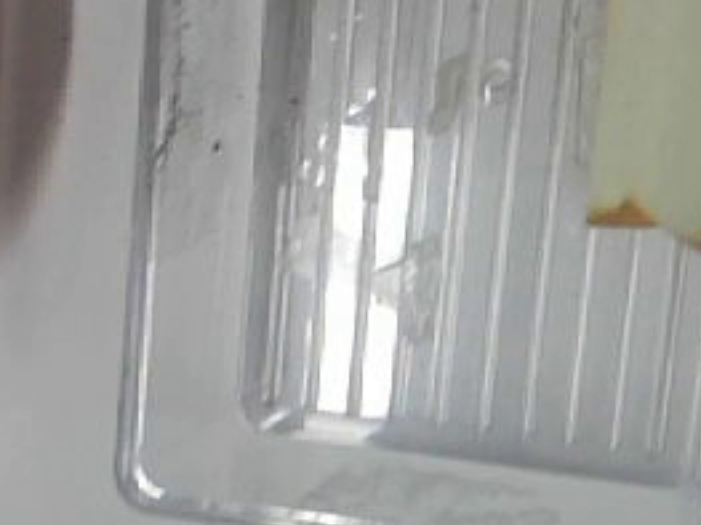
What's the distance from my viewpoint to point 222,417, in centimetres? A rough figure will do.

Around 35 centimetres.

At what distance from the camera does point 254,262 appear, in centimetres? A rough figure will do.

Around 35 centimetres.

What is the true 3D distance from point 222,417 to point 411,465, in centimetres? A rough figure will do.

Around 5 centimetres.

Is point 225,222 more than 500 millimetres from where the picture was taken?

No.

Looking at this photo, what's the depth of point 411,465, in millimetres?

Around 340 millimetres.

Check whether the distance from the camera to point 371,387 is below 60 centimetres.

Yes.

